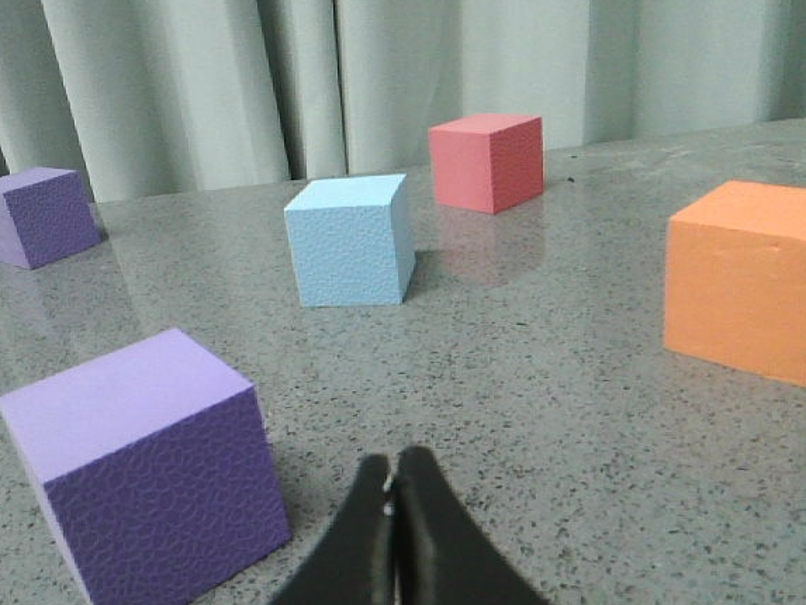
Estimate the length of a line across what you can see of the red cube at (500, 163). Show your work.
Real size ≈ 8.5 cm
Edges: (432, 163), (543, 163)
Apparent size = 543 - 432 = 111 px
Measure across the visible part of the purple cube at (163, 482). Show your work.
Real size ≈ 8.3 cm
Edges: (106, 355), (210, 588)
Apparent size = √((210 - 106)² + (588 - 355)²) = 255 px
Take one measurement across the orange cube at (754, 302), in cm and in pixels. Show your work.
Real size ≈ 8.5 cm
Edges: (753, 373), (758, 183)
Apparent size = √((758 - 753)² + (373 - 183)²) = 190 px
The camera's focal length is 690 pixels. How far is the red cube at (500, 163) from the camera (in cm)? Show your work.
Distance from the camera = focal length · real size / apparent size = 690 · 8.5 / 111 = 52.8 cm
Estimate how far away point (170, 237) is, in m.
0.559
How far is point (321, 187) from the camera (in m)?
0.411
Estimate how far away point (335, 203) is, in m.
0.379
